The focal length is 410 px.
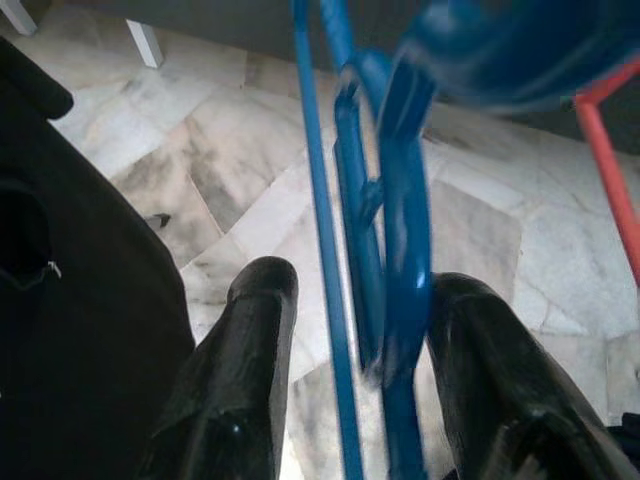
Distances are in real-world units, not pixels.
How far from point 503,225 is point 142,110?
3.183 ft

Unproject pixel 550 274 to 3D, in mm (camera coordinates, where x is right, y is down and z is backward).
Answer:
(511, 76, -922)

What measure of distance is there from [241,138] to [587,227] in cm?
88.5

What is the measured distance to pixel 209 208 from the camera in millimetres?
959

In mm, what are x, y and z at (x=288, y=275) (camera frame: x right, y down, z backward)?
(-9, 8, -98)

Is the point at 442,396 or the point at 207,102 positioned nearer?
the point at 442,396

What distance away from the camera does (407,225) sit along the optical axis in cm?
7.4

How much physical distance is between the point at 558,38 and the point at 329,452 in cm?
81.4

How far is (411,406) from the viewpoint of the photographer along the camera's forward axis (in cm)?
8.6

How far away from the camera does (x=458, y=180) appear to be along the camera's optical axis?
1.027 meters

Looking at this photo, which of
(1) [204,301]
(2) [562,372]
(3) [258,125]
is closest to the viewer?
(2) [562,372]

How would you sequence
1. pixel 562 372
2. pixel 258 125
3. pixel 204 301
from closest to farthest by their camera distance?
pixel 562 372 → pixel 204 301 → pixel 258 125

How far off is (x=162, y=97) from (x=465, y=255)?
88.9 cm

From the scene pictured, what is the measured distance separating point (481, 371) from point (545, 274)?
0.979m

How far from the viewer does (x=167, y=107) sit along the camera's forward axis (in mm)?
1085

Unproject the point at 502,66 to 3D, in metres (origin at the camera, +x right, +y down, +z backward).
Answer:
(0.022, -0.022, -0.050)

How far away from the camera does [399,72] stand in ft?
0.219

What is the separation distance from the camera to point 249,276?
9.0 cm

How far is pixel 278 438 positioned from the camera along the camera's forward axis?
6.6 centimetres

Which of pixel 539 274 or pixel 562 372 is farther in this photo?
pixel 539 274

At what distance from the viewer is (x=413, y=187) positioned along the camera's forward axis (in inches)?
2.86

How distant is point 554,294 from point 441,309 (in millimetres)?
956
